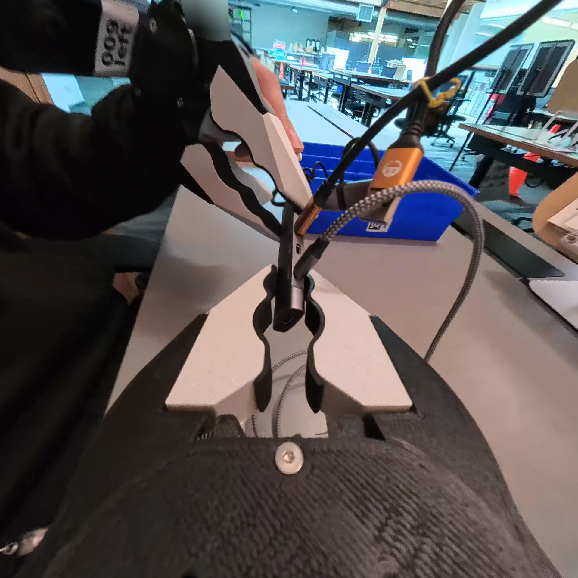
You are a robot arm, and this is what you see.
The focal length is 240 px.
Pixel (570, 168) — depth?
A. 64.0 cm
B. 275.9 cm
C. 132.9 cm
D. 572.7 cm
C.
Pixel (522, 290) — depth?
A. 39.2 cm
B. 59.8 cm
A.
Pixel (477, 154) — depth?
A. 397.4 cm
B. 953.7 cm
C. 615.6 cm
A.
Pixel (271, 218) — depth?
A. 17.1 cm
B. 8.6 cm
A.
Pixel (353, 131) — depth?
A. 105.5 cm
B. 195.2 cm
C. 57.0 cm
A.
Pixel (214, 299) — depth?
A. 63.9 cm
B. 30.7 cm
B.
